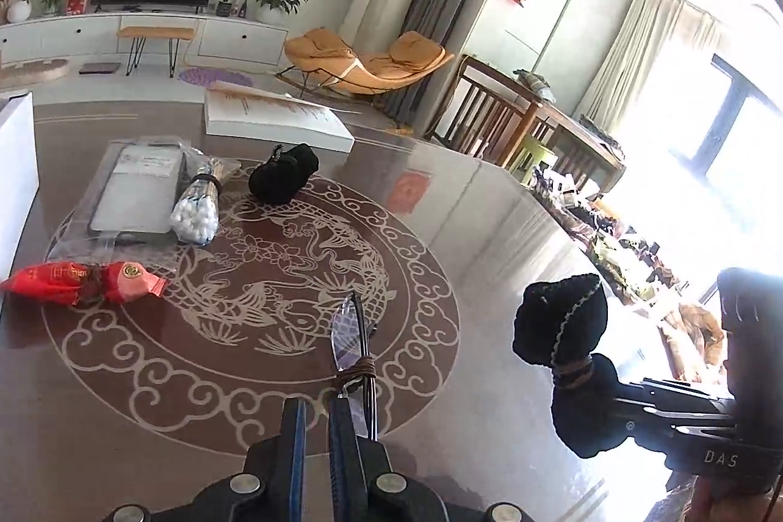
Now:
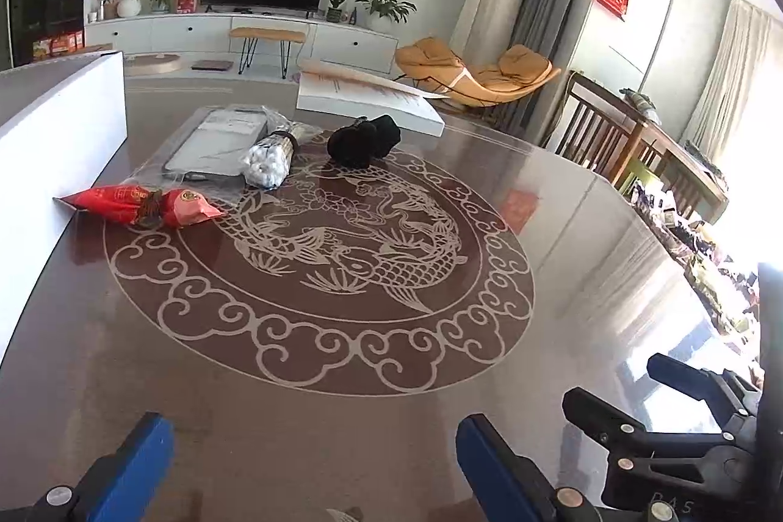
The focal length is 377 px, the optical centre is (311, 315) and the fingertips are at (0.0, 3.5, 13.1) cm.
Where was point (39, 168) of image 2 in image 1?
out of view
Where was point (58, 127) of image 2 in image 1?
out of view
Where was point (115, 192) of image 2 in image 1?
[50, 272]
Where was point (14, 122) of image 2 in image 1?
out of view
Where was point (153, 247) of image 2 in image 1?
[101, 329]
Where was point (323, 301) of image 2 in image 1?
[281, 365]
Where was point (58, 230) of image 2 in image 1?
out of view
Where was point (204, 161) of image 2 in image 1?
[129, 215]
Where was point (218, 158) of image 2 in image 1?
[142, 210]
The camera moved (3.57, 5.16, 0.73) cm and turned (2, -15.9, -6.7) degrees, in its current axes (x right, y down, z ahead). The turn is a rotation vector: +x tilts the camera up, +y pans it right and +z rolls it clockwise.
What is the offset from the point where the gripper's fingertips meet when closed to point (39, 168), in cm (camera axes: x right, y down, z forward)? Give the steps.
In image 1: out of view, so can't triangulate
Depth by eye: about 18.4 cm
Right of the camera: about -17.7 cm
Down from the camera: about -9.5 cm
Offset = (right, down, depth) - fingertips = (-17.7, -9.5, 18.4) - (0.0, 3.5, 13.1) = (-17.7, -13.0, 5.3) cm
Between the fingers? no
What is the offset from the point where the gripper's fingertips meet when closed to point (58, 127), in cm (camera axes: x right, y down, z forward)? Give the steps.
In image 1: out of view, so can't triangulate
Depth by eye: about 19.4 cm
Right of the camera: about -17.6 cm
Down from the camera: about -13.1 cm
Offset = (right, down, depth) - fingertips = (-17.6, -13.1, 19.4) - (0.0, 3.5, 13.1) = (-17.6, -16.6, 6.3) cm
Between the fingers? no
